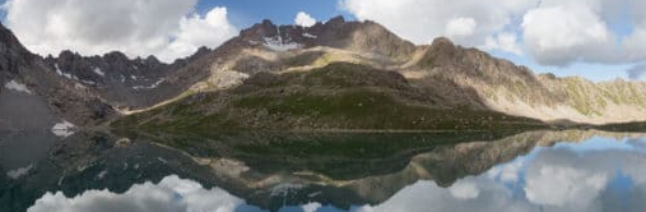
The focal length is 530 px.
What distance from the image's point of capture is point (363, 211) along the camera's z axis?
6130 cm

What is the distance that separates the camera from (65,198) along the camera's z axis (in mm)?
74688

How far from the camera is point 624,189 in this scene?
236ft

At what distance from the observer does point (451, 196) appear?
230 ft

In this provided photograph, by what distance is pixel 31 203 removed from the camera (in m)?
70.7

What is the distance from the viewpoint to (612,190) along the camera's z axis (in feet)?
233

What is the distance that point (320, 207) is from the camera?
212 feet

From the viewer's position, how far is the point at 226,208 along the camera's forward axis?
63867 mm

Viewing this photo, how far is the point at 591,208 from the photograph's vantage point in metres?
58.8
